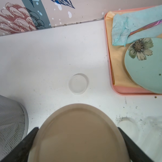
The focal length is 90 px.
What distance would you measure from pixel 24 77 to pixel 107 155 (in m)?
0.396

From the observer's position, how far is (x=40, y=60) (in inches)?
15.43

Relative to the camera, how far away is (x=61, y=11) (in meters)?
0.436

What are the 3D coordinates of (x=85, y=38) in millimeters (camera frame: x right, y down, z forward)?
(21, -179, 411)

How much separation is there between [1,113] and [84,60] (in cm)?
30.1

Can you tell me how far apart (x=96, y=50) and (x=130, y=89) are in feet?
0.627

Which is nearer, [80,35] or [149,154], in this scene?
[149,154]

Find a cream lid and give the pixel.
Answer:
[76, 120]

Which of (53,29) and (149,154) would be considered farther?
(53,29)

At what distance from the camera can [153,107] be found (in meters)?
0.286

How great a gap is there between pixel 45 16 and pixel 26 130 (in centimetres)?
48.6

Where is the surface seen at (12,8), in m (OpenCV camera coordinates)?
(-0.325, -0.322, 0.410)

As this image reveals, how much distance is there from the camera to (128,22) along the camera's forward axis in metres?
0.392

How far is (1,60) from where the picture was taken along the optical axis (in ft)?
1.358

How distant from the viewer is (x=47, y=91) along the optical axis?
33.4cm

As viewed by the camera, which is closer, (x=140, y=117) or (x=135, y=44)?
(x=140, y=117)
